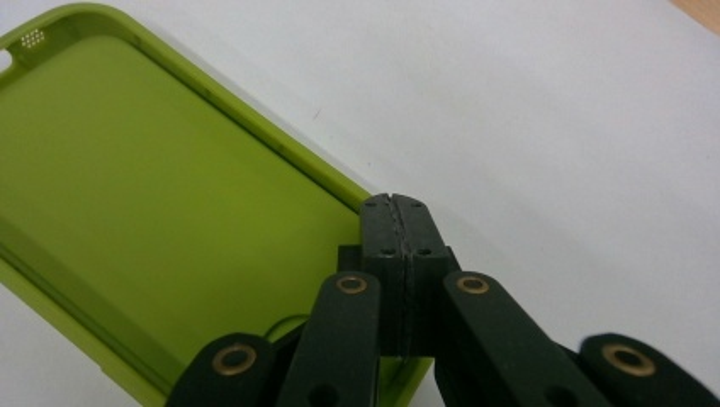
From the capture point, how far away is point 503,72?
0.506ft

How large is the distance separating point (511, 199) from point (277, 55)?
101 mm

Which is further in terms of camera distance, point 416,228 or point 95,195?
point 95,195

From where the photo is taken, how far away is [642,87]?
6.57 inches

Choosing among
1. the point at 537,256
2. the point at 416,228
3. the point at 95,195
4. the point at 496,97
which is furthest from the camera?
the point at 496,97

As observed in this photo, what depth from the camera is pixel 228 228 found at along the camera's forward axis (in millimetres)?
112

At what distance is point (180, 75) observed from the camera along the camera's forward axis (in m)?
0.125

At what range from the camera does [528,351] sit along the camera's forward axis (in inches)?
1.95

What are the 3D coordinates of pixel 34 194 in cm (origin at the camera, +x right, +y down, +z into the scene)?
(-9.2, -0.2, 10.4)

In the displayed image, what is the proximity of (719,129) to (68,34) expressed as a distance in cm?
26.4

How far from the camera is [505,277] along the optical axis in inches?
4.83

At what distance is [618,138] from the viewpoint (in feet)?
0.504

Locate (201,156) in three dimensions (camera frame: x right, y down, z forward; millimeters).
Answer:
(-50, -15, 118)

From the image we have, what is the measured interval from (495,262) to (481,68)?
81 mm

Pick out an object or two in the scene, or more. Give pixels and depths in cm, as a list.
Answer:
- green phone case (170,195): 11.2 cm

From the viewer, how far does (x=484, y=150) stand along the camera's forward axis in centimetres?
13.9

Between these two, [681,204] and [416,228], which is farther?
[681,204]

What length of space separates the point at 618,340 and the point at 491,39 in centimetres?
14.1
